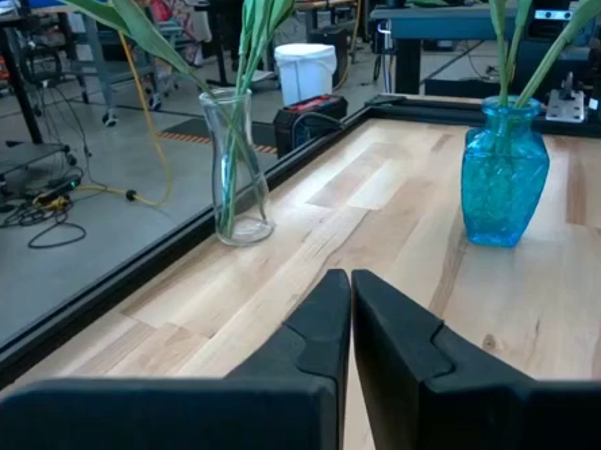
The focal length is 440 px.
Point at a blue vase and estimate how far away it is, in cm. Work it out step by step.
Position in the image: (505, 158)
Edge pixels: (462, 166), (546, 177)
Span in pixels = sqrt((546 - 462)**2 + (177 - 166)**2) = 85 px
True span ~ 6.7 cm
Depth = focal length * true span / span in pixels = 440 * 6.7 / 85 = 34.7 cm
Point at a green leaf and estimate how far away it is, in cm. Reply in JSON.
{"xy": [97, 10], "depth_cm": 28.3}
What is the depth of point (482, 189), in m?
0.373
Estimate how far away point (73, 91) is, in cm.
439.1
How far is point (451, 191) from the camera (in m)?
0.503
